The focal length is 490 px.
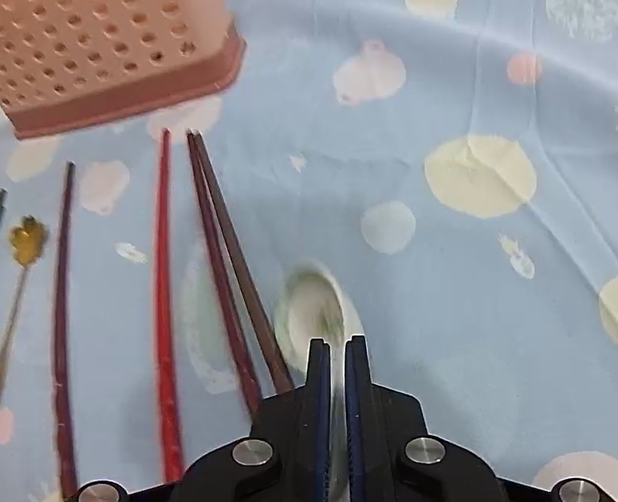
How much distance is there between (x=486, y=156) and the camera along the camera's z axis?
0.215 meters

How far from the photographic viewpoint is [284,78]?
10.97 inches

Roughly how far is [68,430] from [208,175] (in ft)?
0.467

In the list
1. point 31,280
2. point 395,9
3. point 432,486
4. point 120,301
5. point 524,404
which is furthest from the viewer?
point 395,9

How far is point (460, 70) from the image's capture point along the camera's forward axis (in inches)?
9.61

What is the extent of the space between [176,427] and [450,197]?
149 millimetres

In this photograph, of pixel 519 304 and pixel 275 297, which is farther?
pixel 275 297

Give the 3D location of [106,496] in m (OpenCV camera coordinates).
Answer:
(-0.032, 0.039, 0.067)

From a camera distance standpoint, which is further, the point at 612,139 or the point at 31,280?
the point at 31,280

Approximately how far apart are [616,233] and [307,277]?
0.432ft

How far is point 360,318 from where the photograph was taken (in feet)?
0.618

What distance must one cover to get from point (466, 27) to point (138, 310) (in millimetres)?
234

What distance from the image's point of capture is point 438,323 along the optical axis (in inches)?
7.12

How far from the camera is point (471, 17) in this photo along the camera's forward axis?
10.34 inches

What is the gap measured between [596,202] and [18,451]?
0.932ft

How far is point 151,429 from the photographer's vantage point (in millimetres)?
183

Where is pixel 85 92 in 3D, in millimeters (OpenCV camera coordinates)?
(-144, -100, 281)

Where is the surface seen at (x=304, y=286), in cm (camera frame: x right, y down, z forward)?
(-0.2, 1.4, 19.6)

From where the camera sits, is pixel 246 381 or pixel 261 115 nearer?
pixel 246 381

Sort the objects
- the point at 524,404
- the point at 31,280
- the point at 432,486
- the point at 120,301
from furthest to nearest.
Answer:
the point at 31,280, the point at 120,301, the point at 524,404, the point at 432,486

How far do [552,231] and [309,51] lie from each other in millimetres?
184

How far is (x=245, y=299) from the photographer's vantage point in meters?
0.206

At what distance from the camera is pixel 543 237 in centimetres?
18.6
